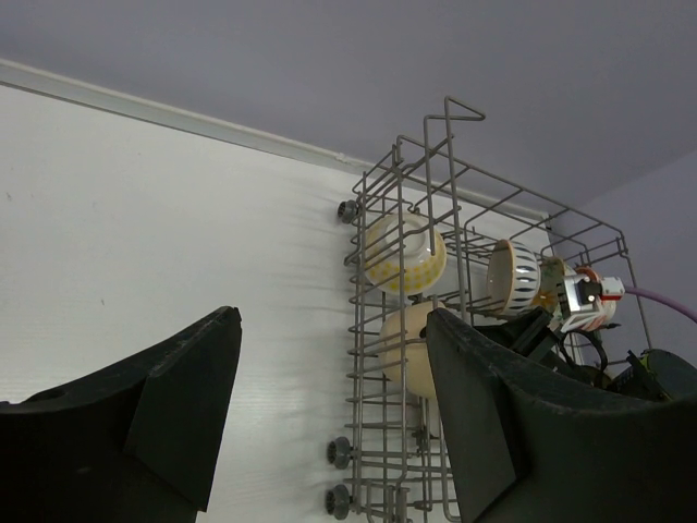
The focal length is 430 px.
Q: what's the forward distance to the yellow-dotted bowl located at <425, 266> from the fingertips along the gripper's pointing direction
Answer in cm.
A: The yellow-dotted bowl located at <425, 266> is 25.4 cm ahead.
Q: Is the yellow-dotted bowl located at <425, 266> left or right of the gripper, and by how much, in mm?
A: About 98 mm right, I think.
